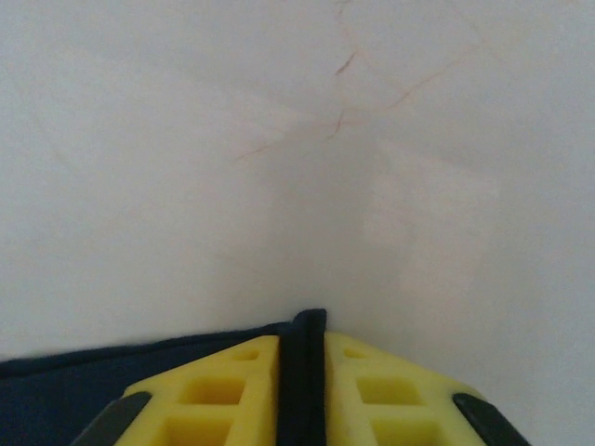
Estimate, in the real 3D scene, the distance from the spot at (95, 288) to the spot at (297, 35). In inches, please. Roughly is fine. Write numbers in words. Three inches
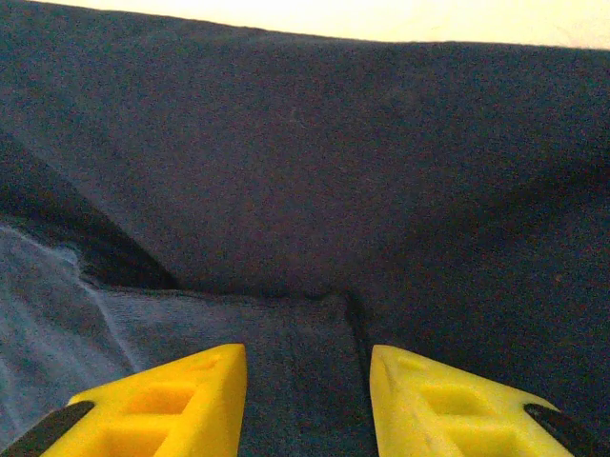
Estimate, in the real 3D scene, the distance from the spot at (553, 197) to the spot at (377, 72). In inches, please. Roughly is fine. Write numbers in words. Two inches
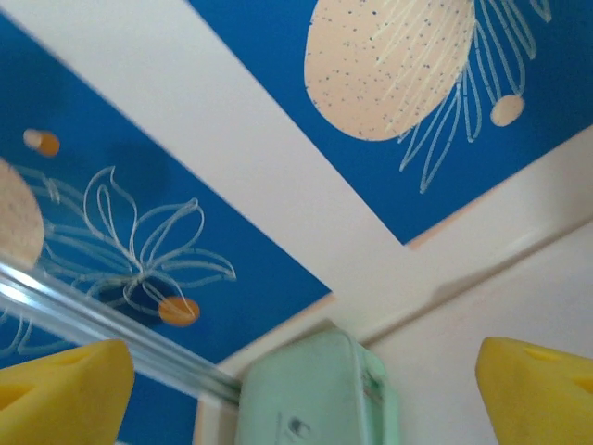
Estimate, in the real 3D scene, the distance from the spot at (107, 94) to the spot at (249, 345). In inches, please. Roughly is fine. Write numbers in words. Sixteen inches
